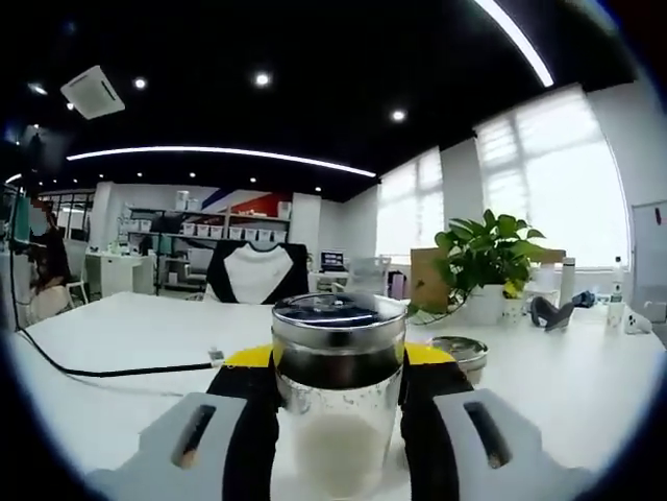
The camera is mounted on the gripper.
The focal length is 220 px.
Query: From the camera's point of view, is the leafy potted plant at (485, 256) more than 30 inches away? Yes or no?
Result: no
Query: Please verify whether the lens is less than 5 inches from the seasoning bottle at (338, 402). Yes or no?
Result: yes
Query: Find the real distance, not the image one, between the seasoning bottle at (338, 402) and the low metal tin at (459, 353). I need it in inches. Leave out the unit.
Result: 4.1
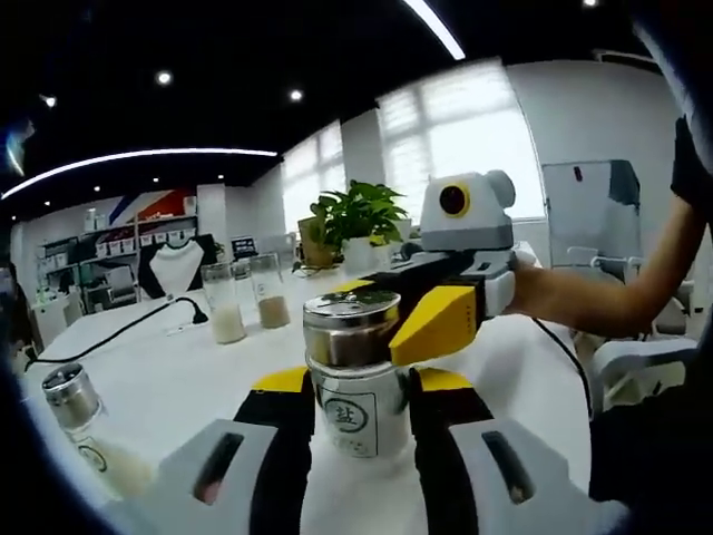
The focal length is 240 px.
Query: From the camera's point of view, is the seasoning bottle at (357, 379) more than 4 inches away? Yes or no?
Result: no
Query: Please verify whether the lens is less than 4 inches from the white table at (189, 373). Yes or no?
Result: no
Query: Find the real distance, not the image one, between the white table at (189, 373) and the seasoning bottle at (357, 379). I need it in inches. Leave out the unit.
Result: 10.5
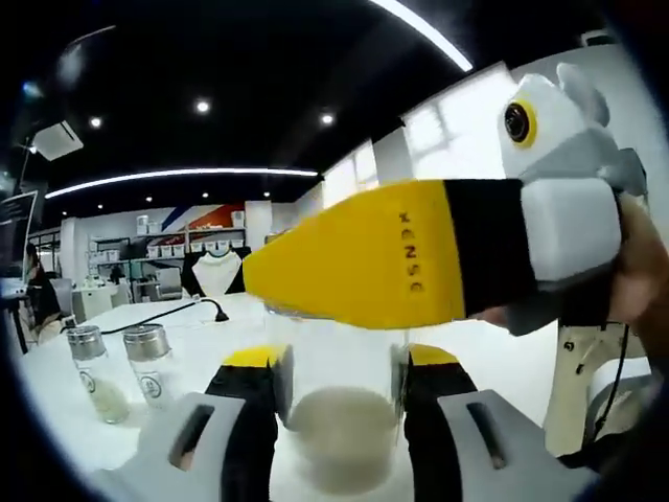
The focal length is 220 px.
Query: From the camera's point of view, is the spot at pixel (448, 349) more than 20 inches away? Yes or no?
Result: no
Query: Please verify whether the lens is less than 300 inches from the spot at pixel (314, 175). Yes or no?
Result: yes
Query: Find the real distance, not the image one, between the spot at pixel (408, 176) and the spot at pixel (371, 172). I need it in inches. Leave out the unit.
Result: 30.9
